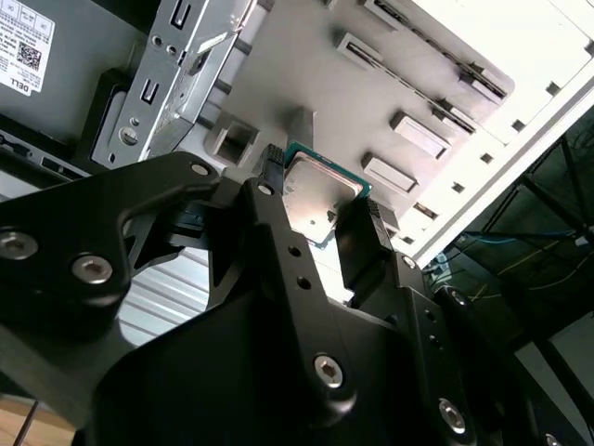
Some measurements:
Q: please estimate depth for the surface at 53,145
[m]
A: 0.199 m.
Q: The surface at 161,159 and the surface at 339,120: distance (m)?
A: 0.266 m.
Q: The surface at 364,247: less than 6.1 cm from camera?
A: No.
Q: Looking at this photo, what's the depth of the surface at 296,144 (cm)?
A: 13.9 cm.
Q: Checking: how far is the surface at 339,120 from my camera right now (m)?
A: 0.346 m.
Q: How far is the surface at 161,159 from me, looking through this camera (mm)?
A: 103 mm.
